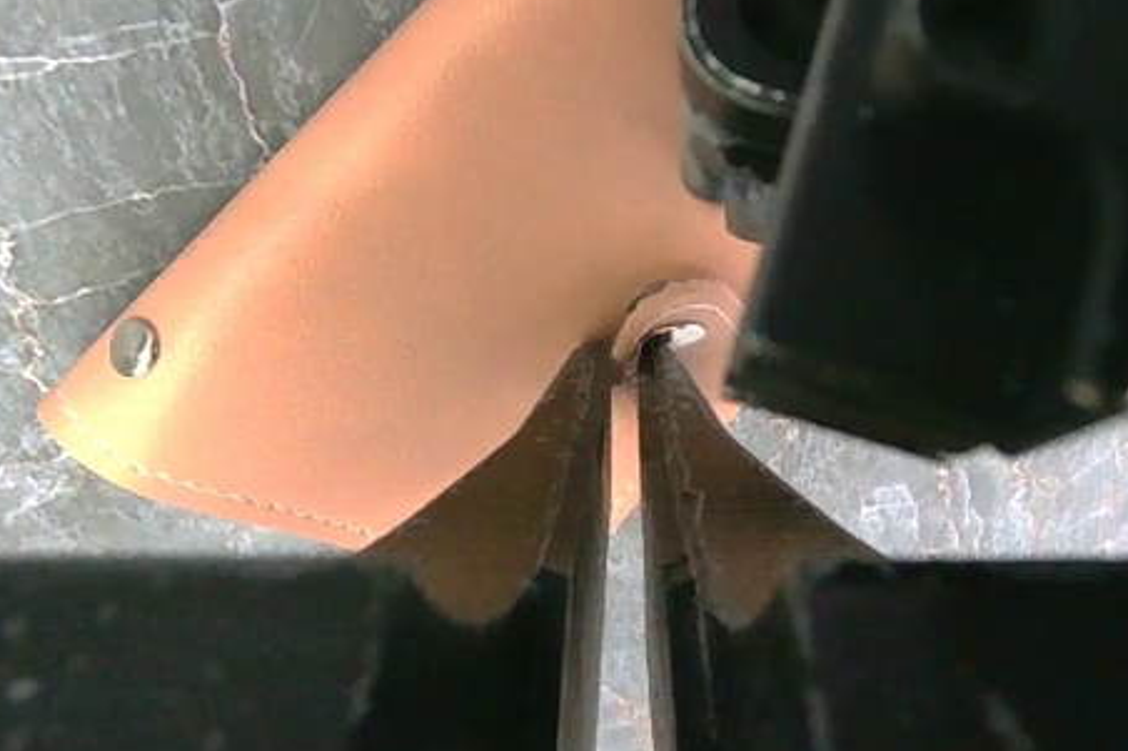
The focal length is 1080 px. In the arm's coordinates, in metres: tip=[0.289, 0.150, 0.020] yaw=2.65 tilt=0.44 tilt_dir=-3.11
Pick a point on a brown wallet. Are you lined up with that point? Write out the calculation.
Brown wallet: pixel (470, 228)
Spot straight below the gripper: (601, 332)
Error right in the picture ≈ -0.016 m
Error up in the picture ≈ 0.022 m
Picture right, in the arm's axes = (cos(yaw), sin(yaw)) = (cos(2.65), sin(2.65)) = (-0.882, 0.472)
Picture up, in the arm's axes = (-sin(yaw), cos(yaw)) = (-0.472, -0.882)
Move = error right × picture right + error up × picture up = -0.016 × (-0.882, 0.472) + 0.022 × (-0.472, -0.882) = (0.004, -0.027) m
New position = tip + move = (0.289, 0.150) + (0.004, -0.027) = (0.293, 0.123) m
Length of the move = √(0.004² + (-0.027)²) = 0.027 m
Lined up (within 0.02 m)? 0.027 ≥ 0.02, so no
